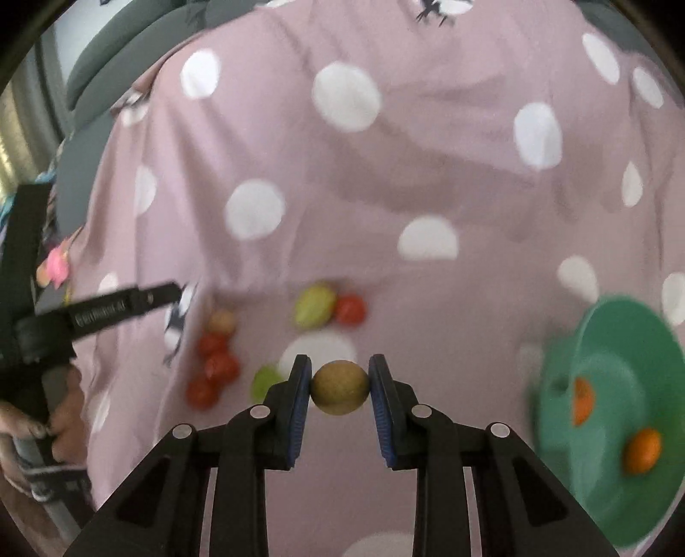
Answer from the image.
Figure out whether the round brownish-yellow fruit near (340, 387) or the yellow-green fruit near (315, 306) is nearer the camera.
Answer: the round brownish-yellow fruit
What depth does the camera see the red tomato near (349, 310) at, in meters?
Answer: 0.229 meters
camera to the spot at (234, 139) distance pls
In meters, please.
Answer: 0.246 meters
